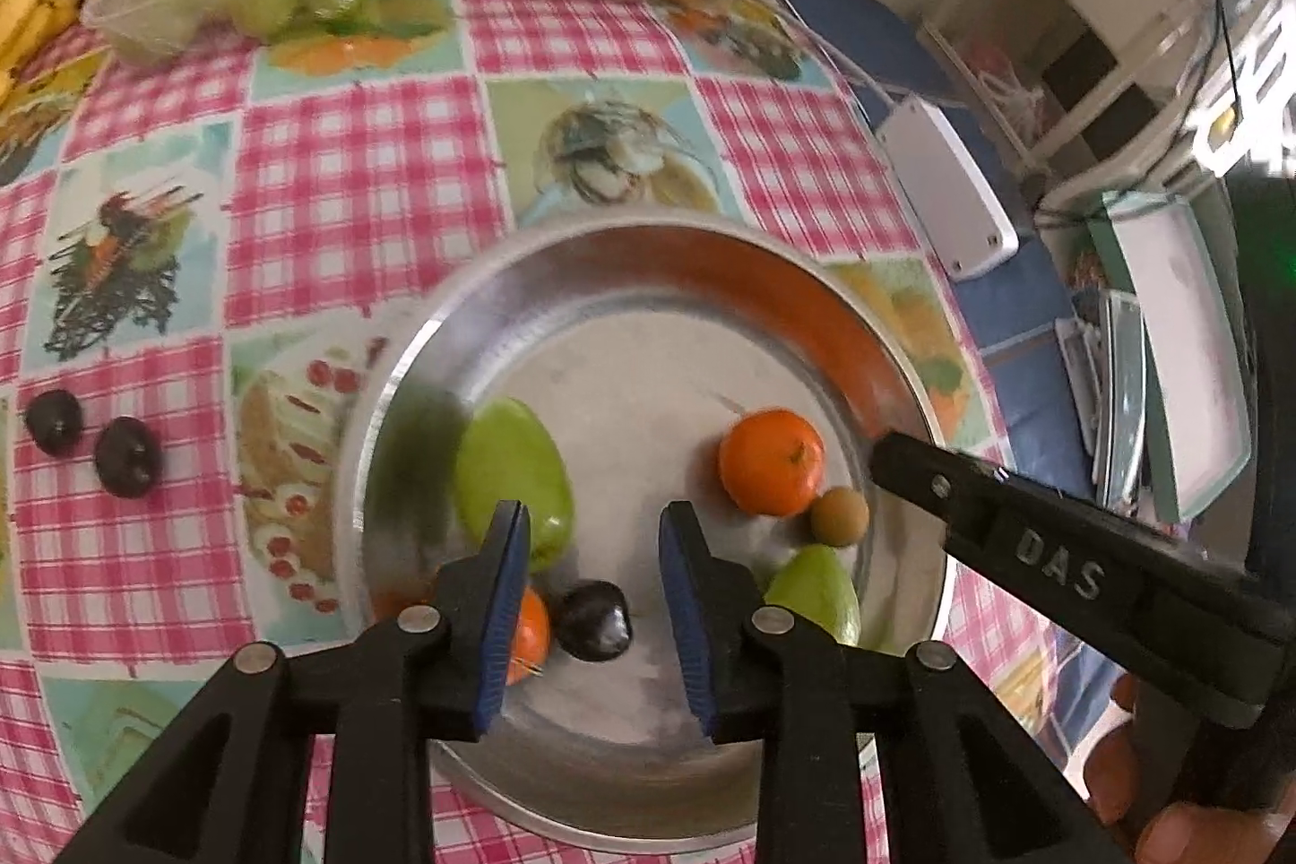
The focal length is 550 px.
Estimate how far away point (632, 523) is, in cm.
19.4
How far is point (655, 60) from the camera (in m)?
0.28
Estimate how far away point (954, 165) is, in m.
0.26
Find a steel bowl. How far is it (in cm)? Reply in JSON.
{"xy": [641, 327], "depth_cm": 21.8}
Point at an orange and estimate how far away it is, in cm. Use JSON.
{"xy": [770, 453], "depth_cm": 18.0}
